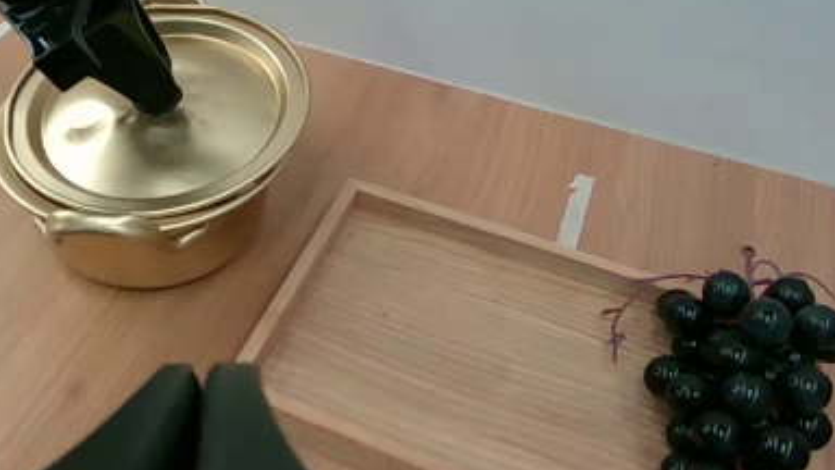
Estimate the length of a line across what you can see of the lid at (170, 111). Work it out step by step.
Actual span: about 16.9 cm
Endpoints: (31, 186), (289, 48)
Apparent span = sqrt((289 - 31)^2 + (186 - 48)^2) = 293 px
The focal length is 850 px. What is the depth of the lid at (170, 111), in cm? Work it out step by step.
Distance from the camera = focal length * actual span / apparent span = 850 * 16.9 / 293 = 49.0 cm
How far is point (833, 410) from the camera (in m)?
0.42
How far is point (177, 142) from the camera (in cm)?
44.7
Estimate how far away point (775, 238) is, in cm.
50.4
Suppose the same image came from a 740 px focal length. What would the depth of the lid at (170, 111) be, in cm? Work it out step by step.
Distance from the camera = focal length * actual span / apparent span = 740 * 16.9 / 293 = 42.7 cm
